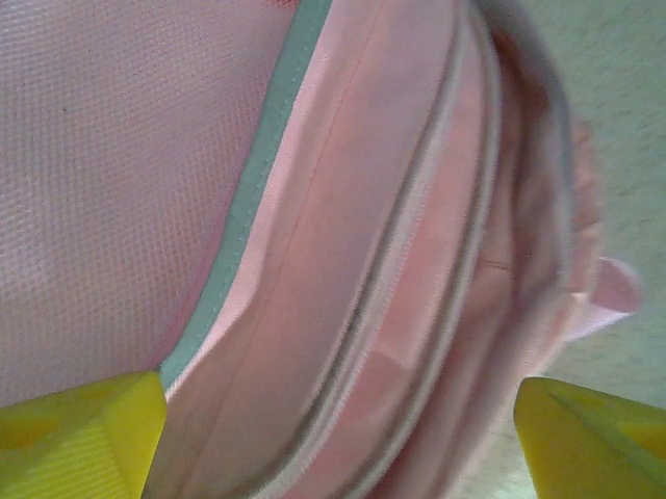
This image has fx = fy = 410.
<question>Which one is closer to the lens, the point at (253,85) or the point at (208,310), in this image?</question>
<answer>the point at (208,310)</answer>
<question>How far is the point at (252,50) from where the picture was taken?</question>
<answer>13.3 cm</answer>
<question>What's the camera's distance to the point at (556,454)?</question>
<answer>7.7 cm</answer>
<question>Could you work out the distance between the point at (252,50) and the point at (208,310)?</question>
<answer>8.6 cm</answer>
<question>Which sits further from the lens, the point at (105,30) or the point at (602,126)?</question>
<answer>the point at (602,126)</answer>
<question>What is the Euclidean distance between the point at (375,358) and the point at (602,126)?</question>
<answer>23.0 cm</answer>
<question>What's the range from the camera to the point at (375,358)?</question>
<answer>12.6 cm</answer>
<question>how far the point at (105,30) from the point at (556,454)</question>
<answer>16.7 cm</answer>
